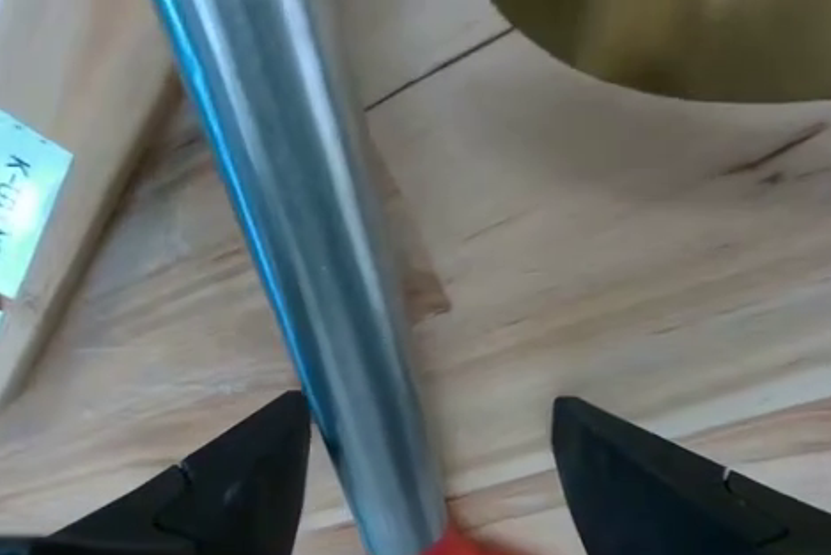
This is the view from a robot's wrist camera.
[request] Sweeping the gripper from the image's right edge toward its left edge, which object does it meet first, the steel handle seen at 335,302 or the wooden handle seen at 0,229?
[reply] the steel handle
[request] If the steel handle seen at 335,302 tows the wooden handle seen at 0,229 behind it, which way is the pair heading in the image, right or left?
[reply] right
